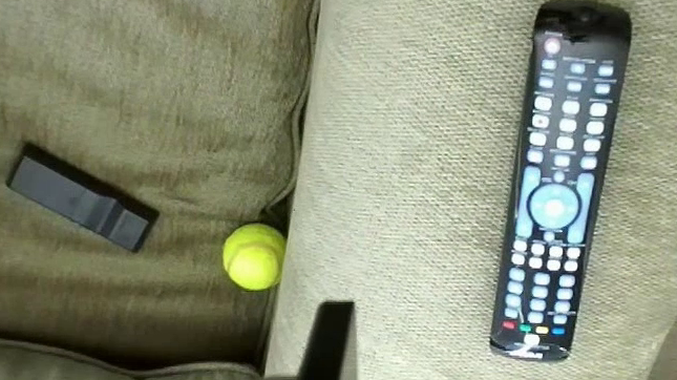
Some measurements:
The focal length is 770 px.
**Question:** Scrolling through this picture from its lower end, which of the tennis ball near (255, 244) or the remote near (582, 30) do you come across first?
a) the tennis ball
b) the remote
**Answer:** a)

**Question:** Scanning this photo from bottom to top, which do you reach first, the remote near (582, 30) or the tennis ball near (255, 244)?
a) the remote
b) the tennis ball
**Answer:** b)

**Question:** Reading across the image the way English is read, which one comes earlier, the tennis ball near (255, 244) or the remote near (582, 30)?
a) the tennis ball
b) the remote
**Answer:** a)

